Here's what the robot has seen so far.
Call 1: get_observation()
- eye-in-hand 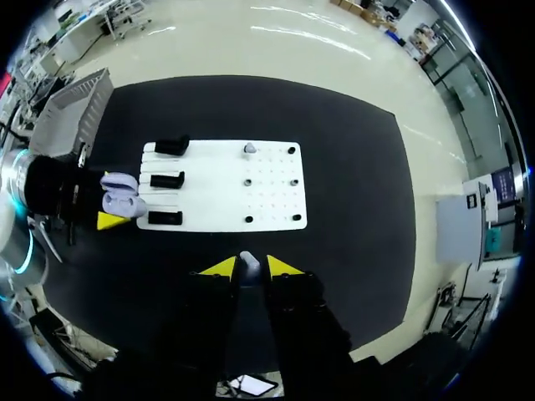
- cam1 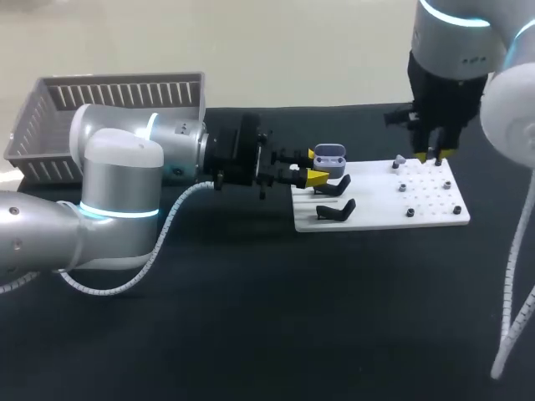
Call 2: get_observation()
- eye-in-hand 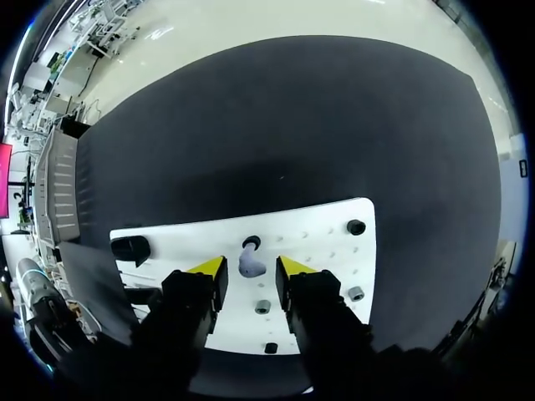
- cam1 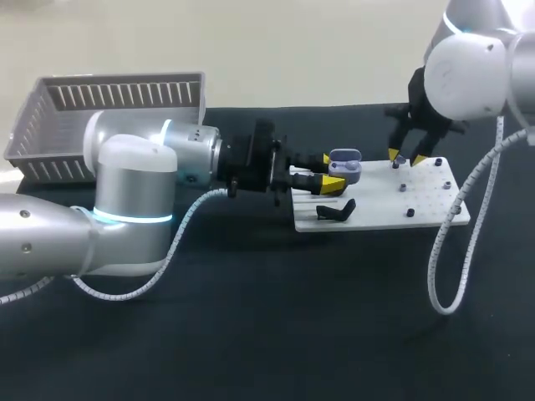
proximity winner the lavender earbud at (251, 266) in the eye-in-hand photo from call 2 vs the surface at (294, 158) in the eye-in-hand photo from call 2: The lavender earbud at (251, 266) in the eye-in-hand photo from call 2.
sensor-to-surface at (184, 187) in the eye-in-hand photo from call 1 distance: 277 millimetres.
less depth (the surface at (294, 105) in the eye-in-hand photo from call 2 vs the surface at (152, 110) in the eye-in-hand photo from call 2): The surface at (294, 105) in the eye-in-hand photo from call 2.
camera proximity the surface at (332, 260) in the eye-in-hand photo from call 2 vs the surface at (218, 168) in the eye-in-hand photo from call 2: The surface at (332, 260) in the eye-in-hand photo from call 2.
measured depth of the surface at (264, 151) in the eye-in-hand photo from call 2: 139 millimetres.
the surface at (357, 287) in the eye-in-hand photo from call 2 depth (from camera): 116 millimetres.
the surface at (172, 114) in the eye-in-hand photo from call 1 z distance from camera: 302 millimetres.
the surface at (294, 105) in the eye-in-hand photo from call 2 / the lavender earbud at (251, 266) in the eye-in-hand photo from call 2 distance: 128 millimetres.
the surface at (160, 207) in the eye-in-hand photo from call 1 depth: 266 millimetres.
